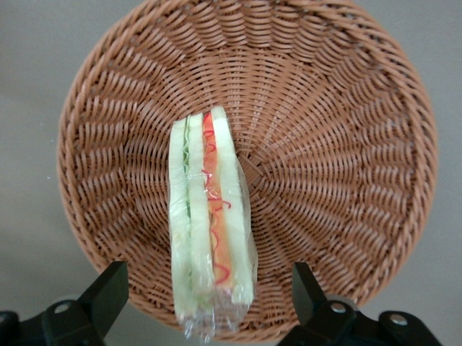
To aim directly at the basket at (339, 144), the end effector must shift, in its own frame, up.
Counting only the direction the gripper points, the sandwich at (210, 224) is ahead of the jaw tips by 0.02 m.
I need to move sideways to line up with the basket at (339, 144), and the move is 0.11 m to the right.
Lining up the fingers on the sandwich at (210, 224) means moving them 0.00 m to the left and 0.02 m up.
